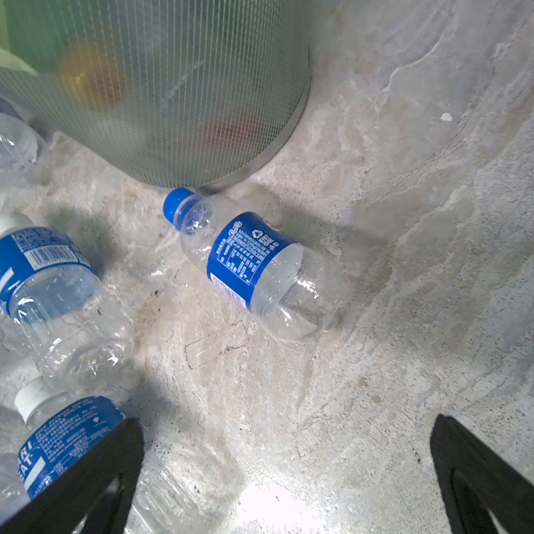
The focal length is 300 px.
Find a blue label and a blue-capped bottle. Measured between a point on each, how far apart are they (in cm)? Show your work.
Blue label: pixel (73, 430), depth ≈ 19.0 cm
Blue-capped bottle: pixel (271, 273), depth ≈ 18.3 cm
Offset in the image plane ≈ 15.7 cm
Depth offset = 19.0 − 18.3 = 0.7 cm
Straight-line distance = √(offset in the image plane² + depth offset²) = √(15.7² + 0.7²) = 15.7 cm
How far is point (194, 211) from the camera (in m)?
0.219
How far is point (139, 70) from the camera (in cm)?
14.9
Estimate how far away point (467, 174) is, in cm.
23.0
